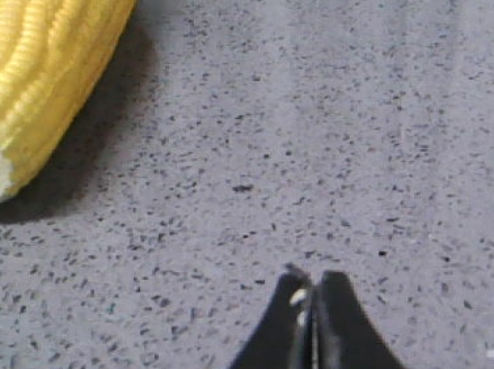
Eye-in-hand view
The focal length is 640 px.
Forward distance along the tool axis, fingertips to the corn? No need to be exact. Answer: approx. 9 cm
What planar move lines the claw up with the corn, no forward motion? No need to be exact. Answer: left 9 cm / up 3 cm
